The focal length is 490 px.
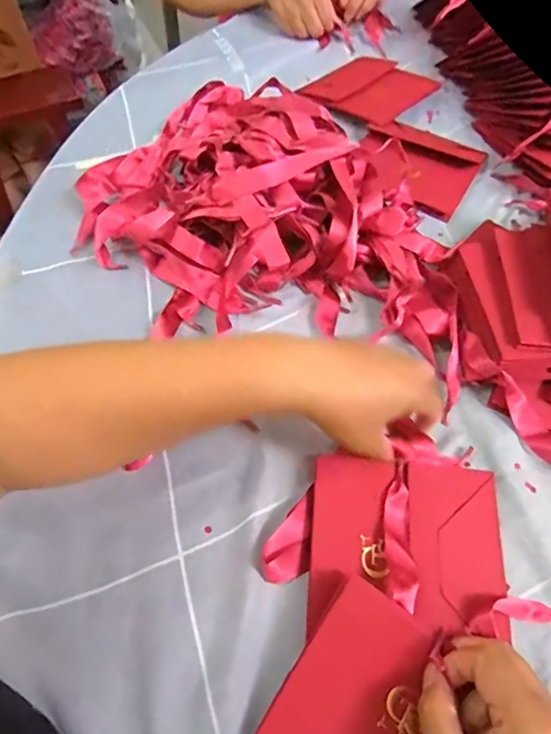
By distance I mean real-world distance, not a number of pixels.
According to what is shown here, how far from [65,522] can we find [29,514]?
2.6 centimetres

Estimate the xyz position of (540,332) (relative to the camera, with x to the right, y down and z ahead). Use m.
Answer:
(0.215, -0.028, 0.396)

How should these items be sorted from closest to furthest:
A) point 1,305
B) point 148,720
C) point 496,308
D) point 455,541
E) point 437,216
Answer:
point 148,720 < point 455,541 < point 496,308 < point 1,305 < point 437,216

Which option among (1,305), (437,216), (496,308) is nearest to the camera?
(496,308)

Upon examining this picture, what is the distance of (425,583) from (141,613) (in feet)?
0.639

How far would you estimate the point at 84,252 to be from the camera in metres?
0.488

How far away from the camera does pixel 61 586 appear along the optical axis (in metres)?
0.344

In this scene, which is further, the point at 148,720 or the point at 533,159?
the point at 533,159

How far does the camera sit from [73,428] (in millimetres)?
288

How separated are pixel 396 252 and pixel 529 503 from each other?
0.817ft

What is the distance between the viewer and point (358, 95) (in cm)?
62.7

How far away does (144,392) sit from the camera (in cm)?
29.9

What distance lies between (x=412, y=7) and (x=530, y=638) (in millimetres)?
907

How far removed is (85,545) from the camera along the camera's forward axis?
360 millimetres

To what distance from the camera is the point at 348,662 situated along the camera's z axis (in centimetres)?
30.4

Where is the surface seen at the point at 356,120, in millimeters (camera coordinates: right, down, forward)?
(101, -309, 612)

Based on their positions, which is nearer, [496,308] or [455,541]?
[455,541]

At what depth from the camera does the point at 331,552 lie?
351 mm

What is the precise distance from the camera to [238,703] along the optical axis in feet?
1.004

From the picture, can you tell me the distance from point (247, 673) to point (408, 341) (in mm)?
301

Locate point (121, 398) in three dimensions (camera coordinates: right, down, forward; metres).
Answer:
(-0.093, 0.019, 0.296)

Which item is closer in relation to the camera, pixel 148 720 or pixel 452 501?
pixel 148 720

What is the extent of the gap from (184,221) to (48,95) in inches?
45.30
